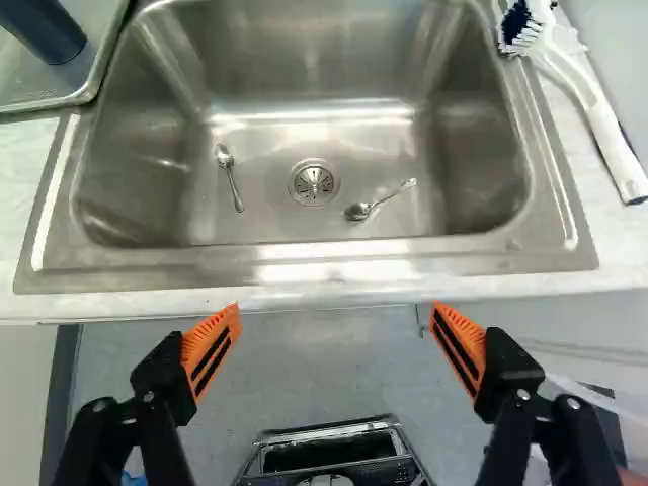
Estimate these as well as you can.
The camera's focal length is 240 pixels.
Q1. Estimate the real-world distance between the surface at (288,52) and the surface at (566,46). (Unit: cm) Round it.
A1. approx 50 cm

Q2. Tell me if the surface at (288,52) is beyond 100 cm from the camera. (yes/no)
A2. No.

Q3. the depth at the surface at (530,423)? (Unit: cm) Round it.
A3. Maybe 9 cm.

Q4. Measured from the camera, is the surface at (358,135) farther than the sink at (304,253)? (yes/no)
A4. Yes.

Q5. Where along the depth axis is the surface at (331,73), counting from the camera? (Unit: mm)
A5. The surface at (331,73) sits about 479 mm away.

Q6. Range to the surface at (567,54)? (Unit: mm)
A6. Estimated at 411 mm.

